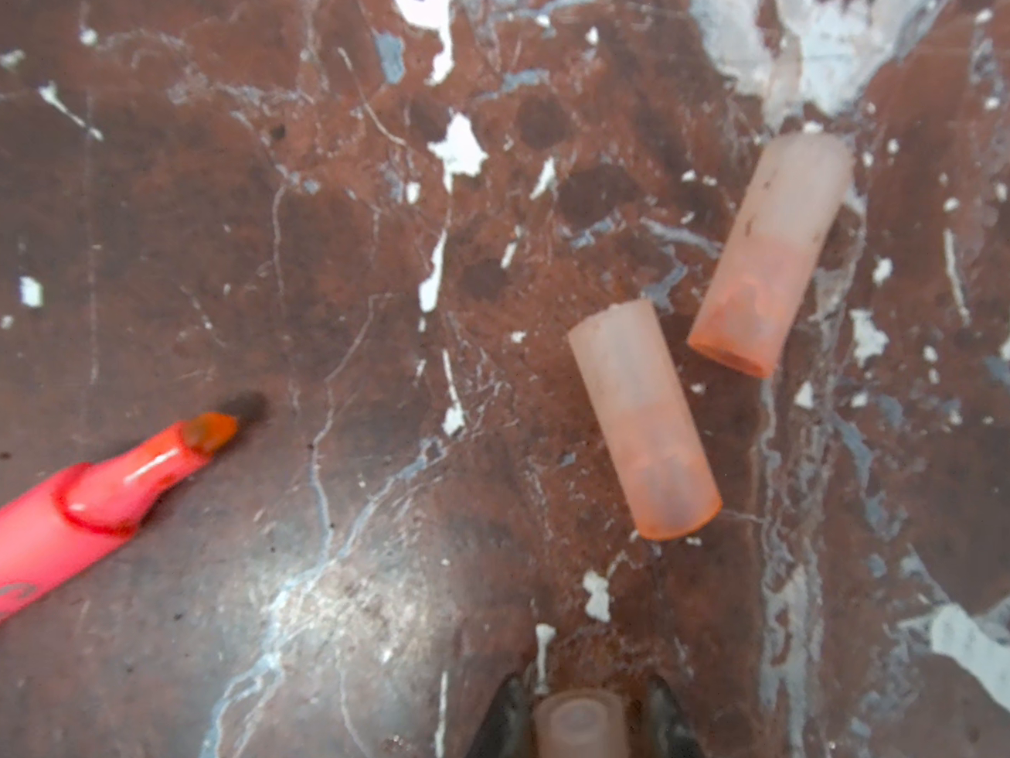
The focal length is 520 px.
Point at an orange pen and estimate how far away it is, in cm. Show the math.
Location: (79, 514)
Edges: (8, 505), (58, 585)
Apparent size = sqrt((58 - 8)^2 + (585 - 505)^2) = 94 px
Actual size: about 1.5 cm
Distance from the camera = focal length * actual size / apparent size = 520 * 1.5 / 94 = 8.3 cm
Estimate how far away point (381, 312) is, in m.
0.097
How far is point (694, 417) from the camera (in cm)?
9.8
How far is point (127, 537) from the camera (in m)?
0.093
